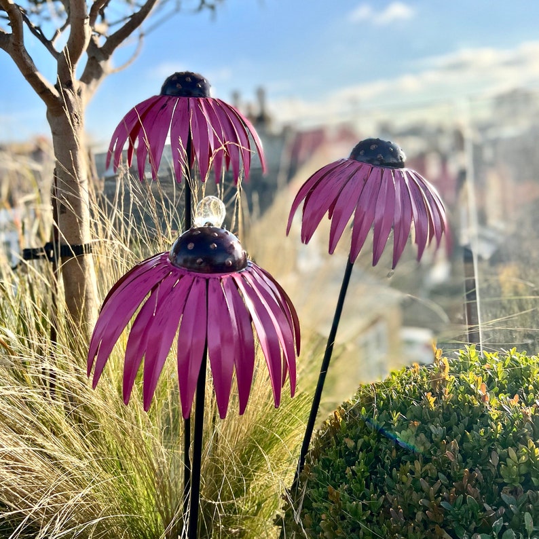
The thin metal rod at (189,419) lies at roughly 81.9 cm from the camera.
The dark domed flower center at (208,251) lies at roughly 73.6 cm from the camera.
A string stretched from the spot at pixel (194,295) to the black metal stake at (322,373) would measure 26.6 cm.
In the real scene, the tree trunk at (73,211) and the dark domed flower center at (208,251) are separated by 46.6 cm, point to point.
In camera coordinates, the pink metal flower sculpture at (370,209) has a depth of 86.5 cm.
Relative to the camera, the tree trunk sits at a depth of 114.5 cm.
